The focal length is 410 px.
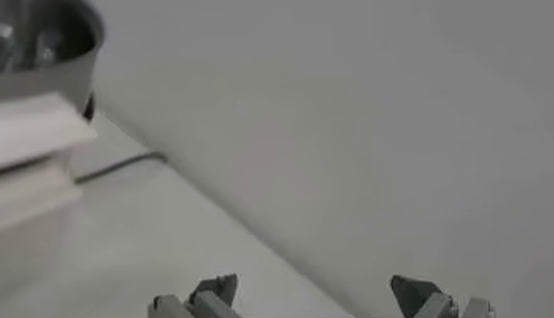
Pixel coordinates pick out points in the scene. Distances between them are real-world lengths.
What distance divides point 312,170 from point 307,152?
2.2 centimetres

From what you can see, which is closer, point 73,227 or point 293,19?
point 73,227

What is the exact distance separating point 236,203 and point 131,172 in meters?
0.141

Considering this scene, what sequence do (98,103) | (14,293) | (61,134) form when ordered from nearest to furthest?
(61,134) < (14,293) < (98,103)

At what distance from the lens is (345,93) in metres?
0.467

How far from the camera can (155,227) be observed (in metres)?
0.479

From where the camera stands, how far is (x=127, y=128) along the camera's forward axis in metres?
0.636

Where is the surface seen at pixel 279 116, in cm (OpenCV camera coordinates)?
(0.4, -5.2, 52.8)

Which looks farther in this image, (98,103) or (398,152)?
(98,103)

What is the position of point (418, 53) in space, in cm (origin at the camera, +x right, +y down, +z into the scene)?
(14.1, -10.4, 41.0)

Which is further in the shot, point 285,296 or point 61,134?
point 285,296

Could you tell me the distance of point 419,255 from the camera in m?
0.450

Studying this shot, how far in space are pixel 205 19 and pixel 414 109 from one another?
0.304m

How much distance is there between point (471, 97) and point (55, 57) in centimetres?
38.5

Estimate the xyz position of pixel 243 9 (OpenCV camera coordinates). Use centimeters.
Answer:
(-4.0, -18.2, 51.8)

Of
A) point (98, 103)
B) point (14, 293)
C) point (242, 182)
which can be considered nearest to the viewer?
point (14, 293)

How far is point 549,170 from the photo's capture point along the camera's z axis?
357mm

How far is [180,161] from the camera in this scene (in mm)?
597

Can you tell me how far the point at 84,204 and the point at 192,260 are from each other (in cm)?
13.5

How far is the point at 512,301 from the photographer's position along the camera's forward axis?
40.5 cm

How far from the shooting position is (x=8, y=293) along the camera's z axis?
351 millimetres

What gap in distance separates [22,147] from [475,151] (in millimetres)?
369

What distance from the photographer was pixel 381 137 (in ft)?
1.458
